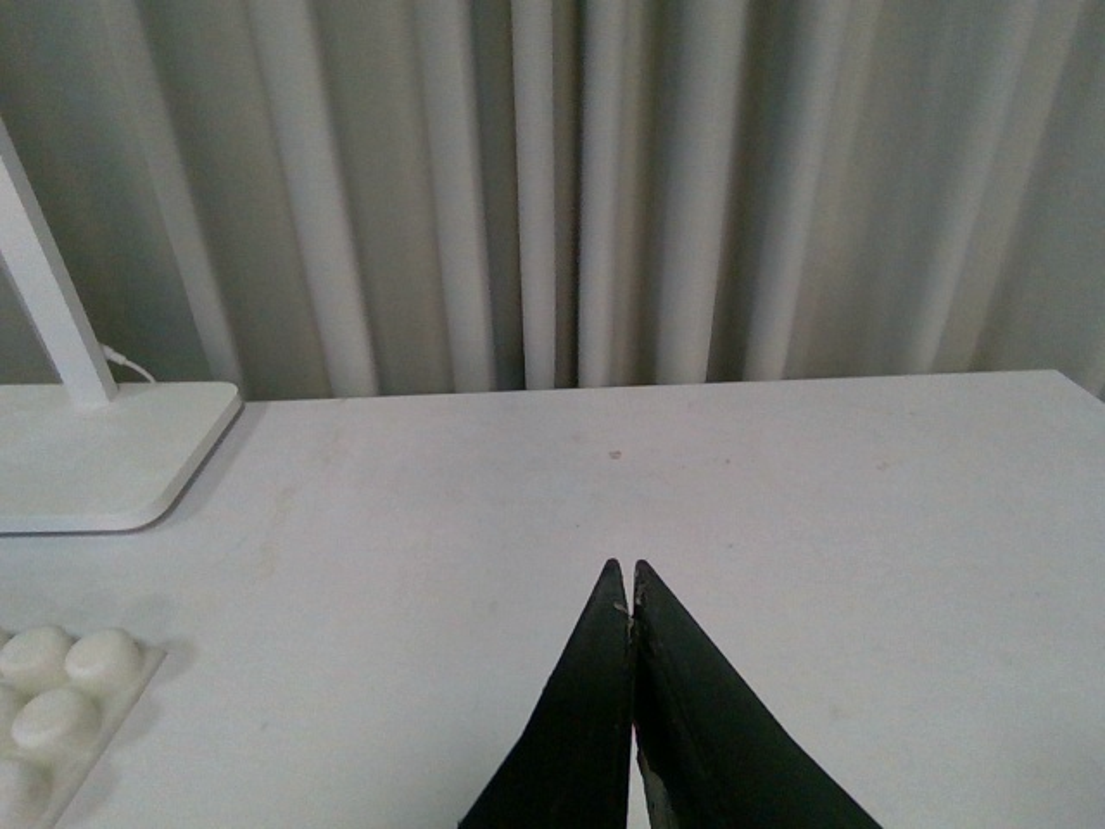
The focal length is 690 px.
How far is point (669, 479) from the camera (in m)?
0.475
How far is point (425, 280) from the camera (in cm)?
59.6
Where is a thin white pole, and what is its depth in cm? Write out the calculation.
Pixel: (28, 251)
Edge pixels: (12, 279), (61, 258)
Size in pixels = √((61 - 12)² + (279 - 258)²) = 53 px
True size ≈ 3.4 cm
Depth = focal length · true size / size in pixels = 690 · 3.4 / 53 = 44.3 cm
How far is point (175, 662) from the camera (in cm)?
34.2
